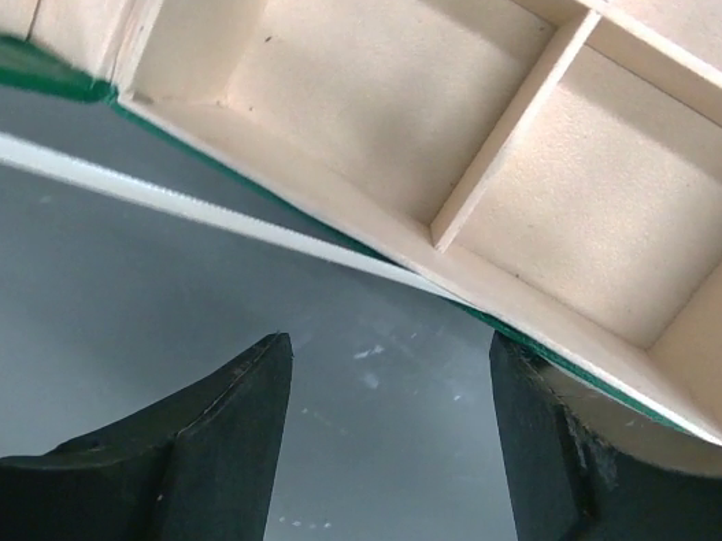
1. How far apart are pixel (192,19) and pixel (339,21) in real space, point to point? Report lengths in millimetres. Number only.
47
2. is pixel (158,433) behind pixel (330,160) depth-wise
nope
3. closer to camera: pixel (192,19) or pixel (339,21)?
pixel (192,19)
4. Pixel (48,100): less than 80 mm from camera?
nope
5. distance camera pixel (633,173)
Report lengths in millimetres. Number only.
157
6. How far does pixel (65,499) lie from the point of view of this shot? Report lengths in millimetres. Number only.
50
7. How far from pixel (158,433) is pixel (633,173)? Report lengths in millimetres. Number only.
146
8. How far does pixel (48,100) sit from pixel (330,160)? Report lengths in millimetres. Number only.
95
